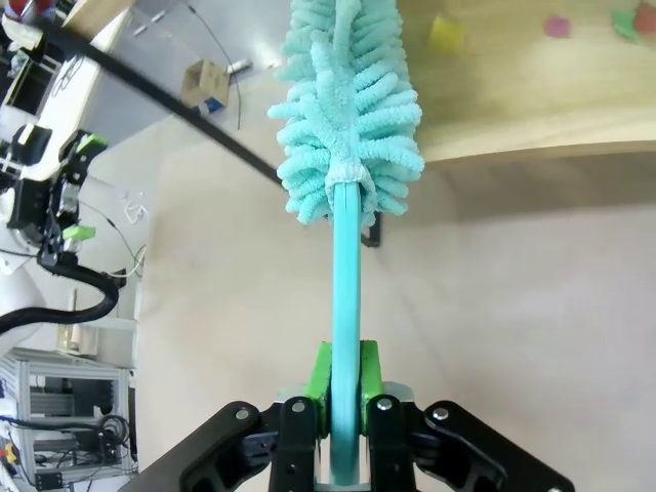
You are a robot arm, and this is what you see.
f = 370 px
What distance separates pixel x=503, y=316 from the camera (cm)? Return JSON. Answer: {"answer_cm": 31.7}
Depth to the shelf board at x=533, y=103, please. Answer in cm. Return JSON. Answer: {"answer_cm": 18.9}
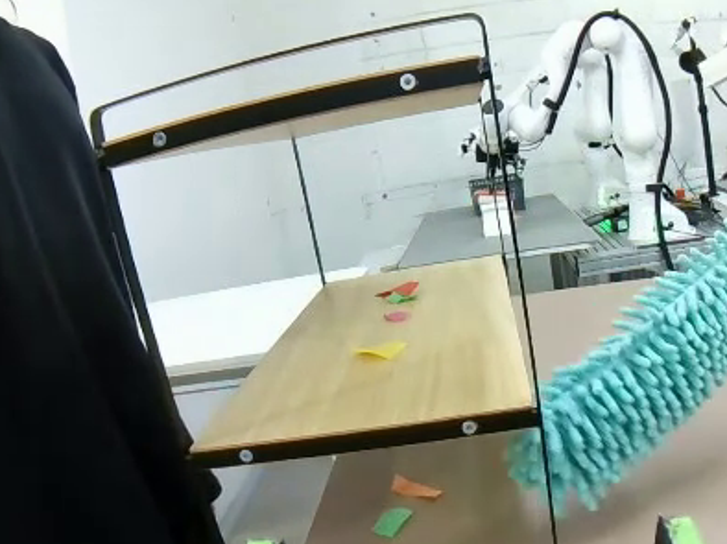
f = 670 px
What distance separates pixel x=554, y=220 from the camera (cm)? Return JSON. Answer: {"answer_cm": 226.1}
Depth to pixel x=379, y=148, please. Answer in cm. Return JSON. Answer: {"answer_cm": 343.9}
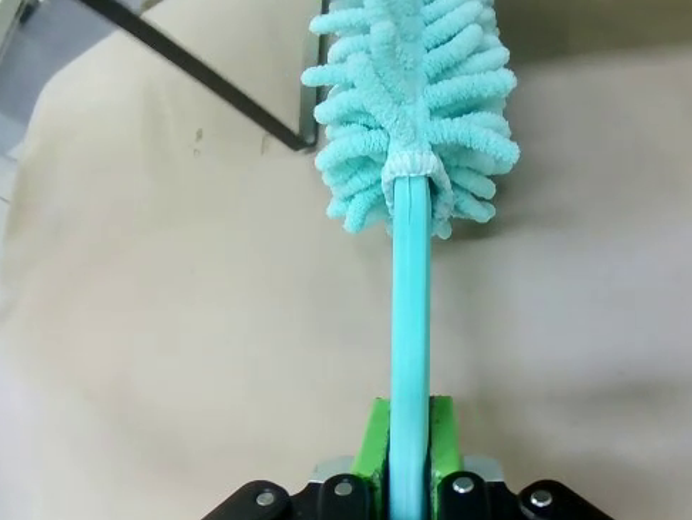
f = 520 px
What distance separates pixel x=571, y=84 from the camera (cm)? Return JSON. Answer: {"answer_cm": 21.1}
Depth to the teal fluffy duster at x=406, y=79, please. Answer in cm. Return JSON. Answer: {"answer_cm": 13.7}
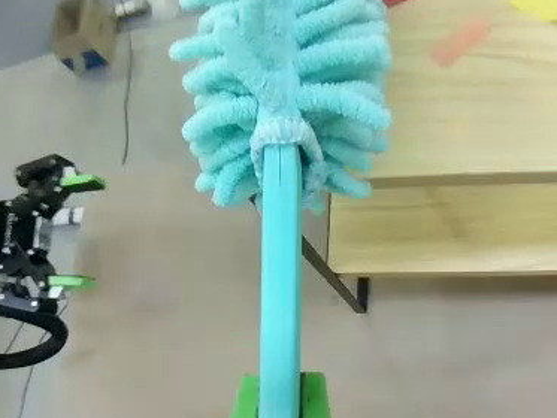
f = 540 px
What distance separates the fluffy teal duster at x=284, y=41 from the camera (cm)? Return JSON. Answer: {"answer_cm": 13.9}
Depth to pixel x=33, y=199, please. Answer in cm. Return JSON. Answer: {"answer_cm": 47.1}
